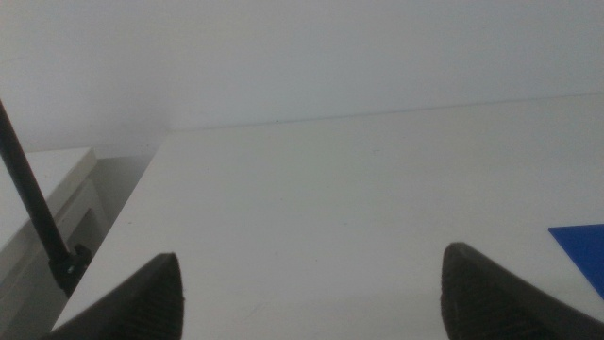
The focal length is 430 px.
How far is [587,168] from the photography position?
0.451 m

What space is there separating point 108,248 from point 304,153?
252 millimetres

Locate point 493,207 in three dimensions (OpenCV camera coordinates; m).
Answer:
(0.177, 0.033, 0.408)

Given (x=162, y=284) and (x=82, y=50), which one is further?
(x=82, y=50)

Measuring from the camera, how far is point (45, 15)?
1.824ft

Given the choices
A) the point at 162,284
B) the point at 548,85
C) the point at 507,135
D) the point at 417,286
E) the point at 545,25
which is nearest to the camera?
the point at 162,284

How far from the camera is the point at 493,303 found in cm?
9.2

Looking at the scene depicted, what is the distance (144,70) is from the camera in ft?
1.949

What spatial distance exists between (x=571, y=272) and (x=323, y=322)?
0.193 metres

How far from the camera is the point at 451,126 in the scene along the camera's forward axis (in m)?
0.576

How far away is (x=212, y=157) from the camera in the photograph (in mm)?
564

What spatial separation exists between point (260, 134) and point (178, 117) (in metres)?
0.124

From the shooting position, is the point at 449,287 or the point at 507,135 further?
the point at 507,135

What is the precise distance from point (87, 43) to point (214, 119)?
19.2 centimetres

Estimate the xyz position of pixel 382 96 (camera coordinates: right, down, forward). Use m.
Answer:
(0.110, -0.109, 0.616)

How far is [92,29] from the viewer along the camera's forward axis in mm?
566

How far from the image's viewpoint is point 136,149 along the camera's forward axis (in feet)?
2.143
